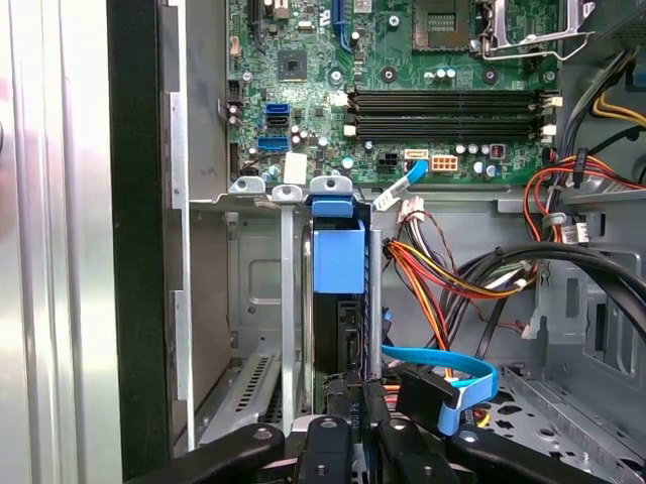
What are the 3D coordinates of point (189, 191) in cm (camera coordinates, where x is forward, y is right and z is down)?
(15.9, -5.3, -2.2)

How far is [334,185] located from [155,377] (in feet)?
0.340

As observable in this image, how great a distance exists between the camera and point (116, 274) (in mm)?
152

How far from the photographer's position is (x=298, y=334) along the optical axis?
0.578 feet

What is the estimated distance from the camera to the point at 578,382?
0.274 meters

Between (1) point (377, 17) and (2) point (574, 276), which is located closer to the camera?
(2) point (574, 276)

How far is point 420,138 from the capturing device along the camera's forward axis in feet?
0.974

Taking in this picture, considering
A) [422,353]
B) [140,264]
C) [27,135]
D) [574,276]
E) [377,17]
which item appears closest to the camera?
[140,264]

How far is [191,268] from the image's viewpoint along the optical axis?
0.227 m

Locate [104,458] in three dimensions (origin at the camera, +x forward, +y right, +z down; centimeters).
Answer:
(34.3, -19.0, 18.4)

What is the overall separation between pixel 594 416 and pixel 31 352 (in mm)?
429

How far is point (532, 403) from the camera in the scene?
0.268 metres

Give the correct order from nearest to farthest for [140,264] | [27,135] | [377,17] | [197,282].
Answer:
[140,264] < [197,282] < [377,17] < [27,135]

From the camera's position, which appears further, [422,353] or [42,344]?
[42,344]

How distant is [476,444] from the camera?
0.336 ft

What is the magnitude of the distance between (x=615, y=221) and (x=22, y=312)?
1.463 ft

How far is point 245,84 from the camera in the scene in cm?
30.1

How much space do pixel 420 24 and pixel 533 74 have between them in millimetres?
93

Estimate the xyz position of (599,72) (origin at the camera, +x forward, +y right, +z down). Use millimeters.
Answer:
(304, 213, -135)

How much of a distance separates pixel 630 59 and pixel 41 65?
450 mm

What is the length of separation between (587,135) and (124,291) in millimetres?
341

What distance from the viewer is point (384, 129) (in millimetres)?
297

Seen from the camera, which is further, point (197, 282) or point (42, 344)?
point (42, 344)
